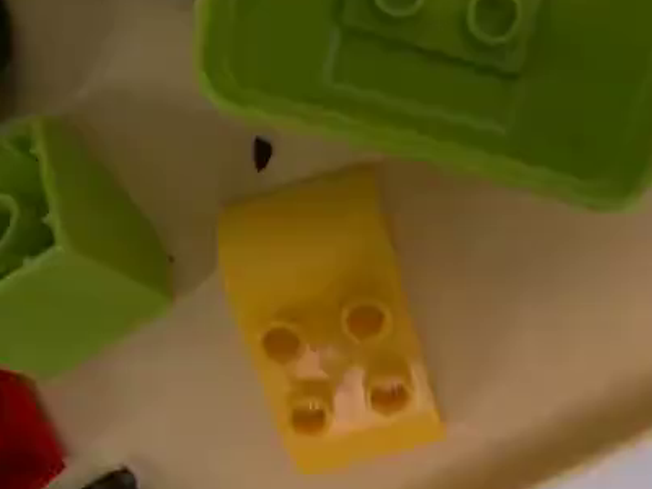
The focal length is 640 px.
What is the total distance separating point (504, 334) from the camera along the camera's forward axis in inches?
5.58

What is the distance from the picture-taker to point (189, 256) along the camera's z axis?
0.464ft

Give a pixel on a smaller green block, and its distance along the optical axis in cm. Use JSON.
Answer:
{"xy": [67, 242], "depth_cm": 10.8}

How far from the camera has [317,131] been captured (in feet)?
0.293

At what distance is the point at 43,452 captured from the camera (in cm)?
14.9

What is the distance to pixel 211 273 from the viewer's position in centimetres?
14.2

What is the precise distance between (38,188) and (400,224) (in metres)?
0.069

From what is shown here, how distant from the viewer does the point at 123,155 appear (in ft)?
0.448

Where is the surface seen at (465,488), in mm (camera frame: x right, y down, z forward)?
(34, 60, 150)

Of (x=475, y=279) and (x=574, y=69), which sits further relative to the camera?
(x=475, y=279)

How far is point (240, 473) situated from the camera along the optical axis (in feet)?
0.506

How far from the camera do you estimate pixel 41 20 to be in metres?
0.131

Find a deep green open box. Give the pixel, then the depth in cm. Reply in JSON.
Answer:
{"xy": [483, 22], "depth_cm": 10.4}

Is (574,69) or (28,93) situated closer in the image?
(574,69)

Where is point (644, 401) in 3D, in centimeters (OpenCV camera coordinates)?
(7.6, 3.8, 14.2)

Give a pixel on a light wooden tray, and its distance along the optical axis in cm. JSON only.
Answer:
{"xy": [582, 317], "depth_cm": 14.0}

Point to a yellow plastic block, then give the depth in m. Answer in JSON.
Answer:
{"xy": [334, 323], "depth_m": 0.122}

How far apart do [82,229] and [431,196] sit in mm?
67

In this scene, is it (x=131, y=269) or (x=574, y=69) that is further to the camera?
(x=131, y=269)

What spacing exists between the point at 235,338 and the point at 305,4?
0.076 metres

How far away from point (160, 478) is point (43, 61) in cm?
9.5
